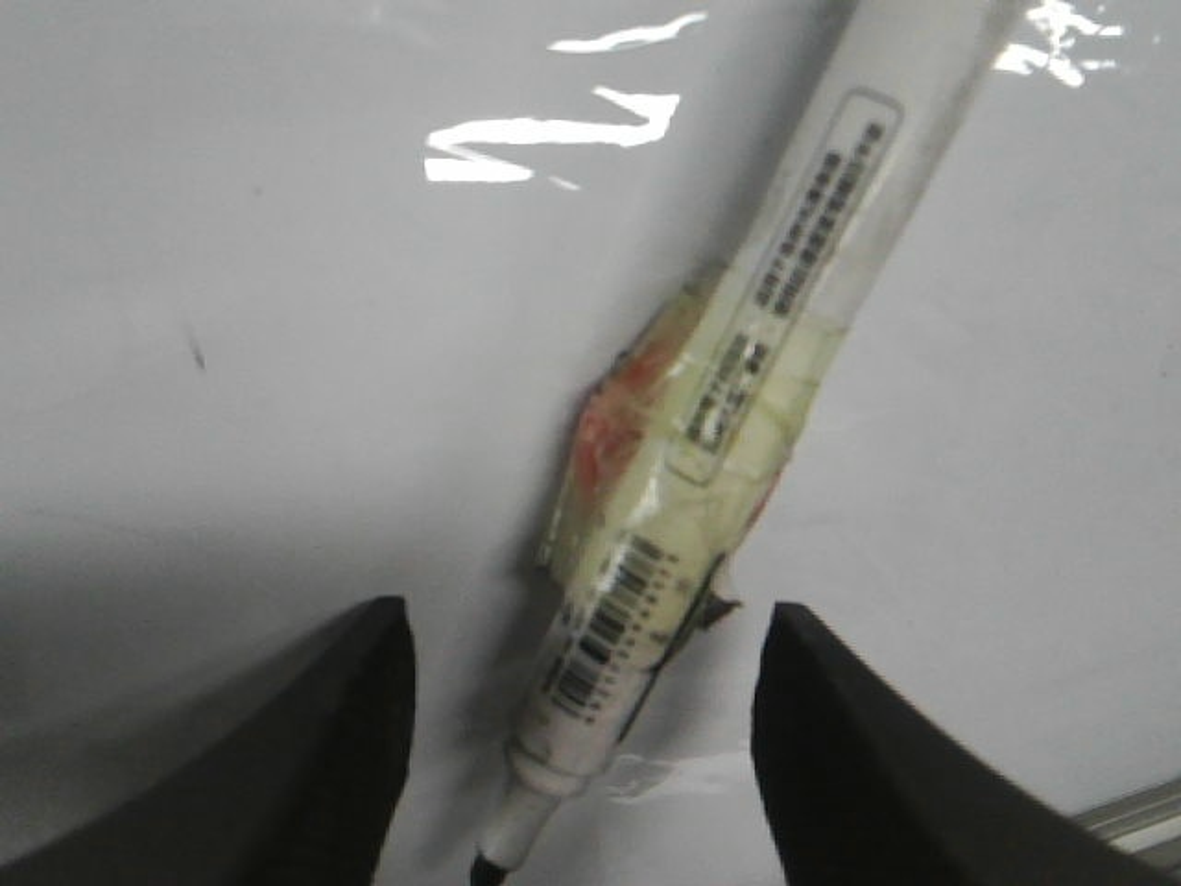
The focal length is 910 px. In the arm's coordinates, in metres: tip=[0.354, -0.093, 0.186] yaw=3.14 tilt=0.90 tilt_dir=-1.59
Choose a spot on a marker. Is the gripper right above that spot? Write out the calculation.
Marker: pixel (687, 434)
Spot straight below the gripper: (588, 665)
Gap right in the picture ~ 0.009 m
Gap up in the picture ~ 0.019 m
Picture right, in the arm's axes = (cos(yaw), sin(yaw)) = (cos(3.14), sin(3.14)) = (-1.000, 0.002)
Picture up, in the arm's axes = (-sin(yaw), cos(yaw)) = (-0.002, -1.000)
Move = gap right * picture right + gap up * picture up = 0.009 * (-1.000, 0.002) + 0.019 * (-0.002, -1.000) = (-0.009, -0.019) m
New position = tip + move = (0.354, -0.093) + (-0.009, -0.019) = (0.345, -0.112) m
Distance to move = sqrt((-0.009)**2 + (-0.019)**2) = 0.021 m
Lined up (within 0.02 m)? 0.021 >= 0.02, so no
